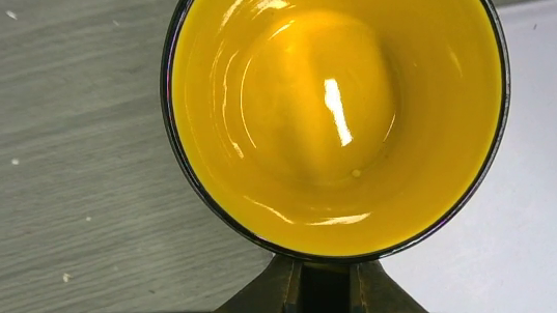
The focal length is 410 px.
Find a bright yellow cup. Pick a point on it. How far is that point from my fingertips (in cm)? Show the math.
Where the fingertips would meet: pixel (323, 247), depth ≈ 14.9 cm
Bright yellow cup: pixel (334, 82), depth ≈ 12.9 cm
Ahead = object depth - fingertip depth = 12.9 - 14.9 = -2.0 cm
Right of the fingertips ≈ 0.4 cm
Down from the fingertips ≈ -5.4 cm
Total distance = sqrt(ahead^2 + right^2 + down^2) = sqrt((-2.0)^2 + 0.4^2 + (-5.4)^2) = 5.8 cm
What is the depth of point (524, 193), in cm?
24.4
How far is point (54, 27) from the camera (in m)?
0.20
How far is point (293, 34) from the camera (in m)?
0.12
